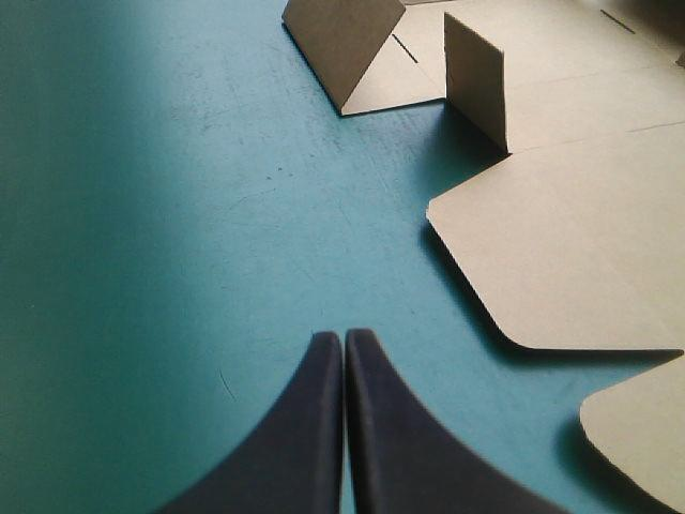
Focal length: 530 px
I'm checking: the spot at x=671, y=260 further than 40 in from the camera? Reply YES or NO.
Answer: NO
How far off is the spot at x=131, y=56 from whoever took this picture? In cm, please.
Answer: 49.2 cm
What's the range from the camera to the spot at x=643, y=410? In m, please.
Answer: 0.291 m
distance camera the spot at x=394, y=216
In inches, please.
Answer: 15.0 in
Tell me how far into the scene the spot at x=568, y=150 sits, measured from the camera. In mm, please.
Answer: 454 mm
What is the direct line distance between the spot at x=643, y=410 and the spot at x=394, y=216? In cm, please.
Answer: 18.8 cm
